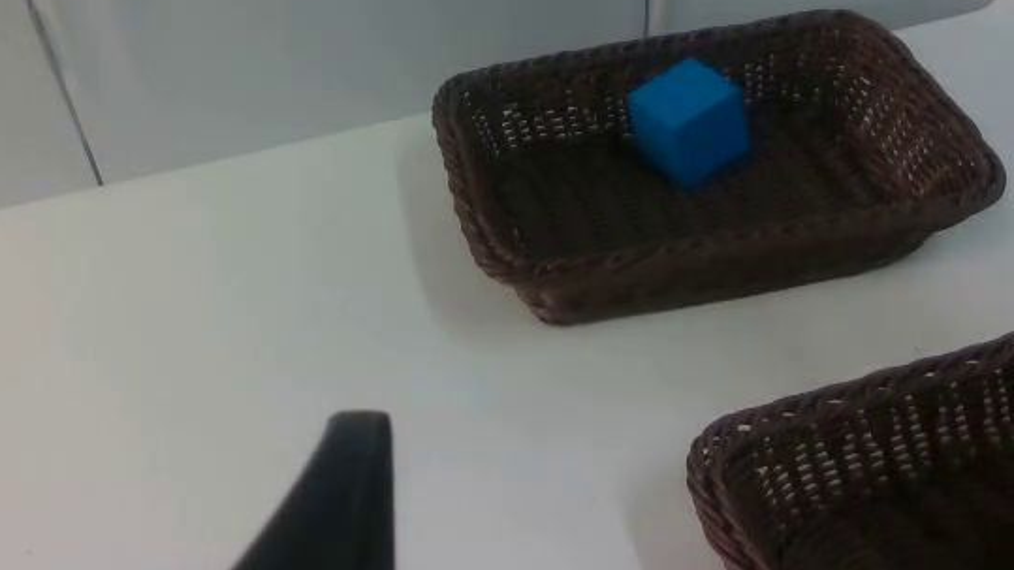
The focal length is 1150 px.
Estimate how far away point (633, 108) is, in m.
0.713
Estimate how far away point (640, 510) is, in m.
0.568
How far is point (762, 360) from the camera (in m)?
0.629
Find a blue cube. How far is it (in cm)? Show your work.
Pixel: (687, 117)
Edge pixels: (641, 153), (740, 90)
Size in pixels = √((740 - 641)² + (153 - 90)²) = 117 px
Physical size ≈ 7.1 cm
Distance from the camera = focal length · physical size / size in pixels = 1150 · 7.1 / 117 = 69.8 cm
